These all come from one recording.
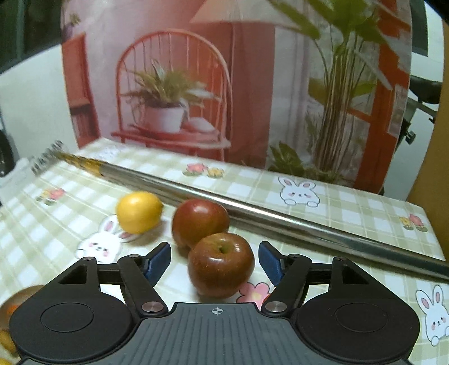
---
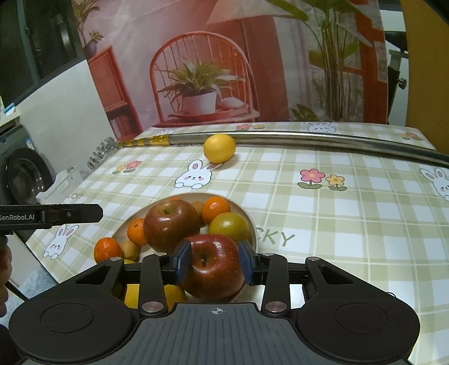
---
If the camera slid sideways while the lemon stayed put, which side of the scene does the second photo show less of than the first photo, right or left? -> right
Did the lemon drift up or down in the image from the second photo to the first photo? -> down
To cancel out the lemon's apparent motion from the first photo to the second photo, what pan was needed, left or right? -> right
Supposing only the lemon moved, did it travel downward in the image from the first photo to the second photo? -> no
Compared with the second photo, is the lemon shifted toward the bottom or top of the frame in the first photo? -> bottom
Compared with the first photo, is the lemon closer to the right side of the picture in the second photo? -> yes
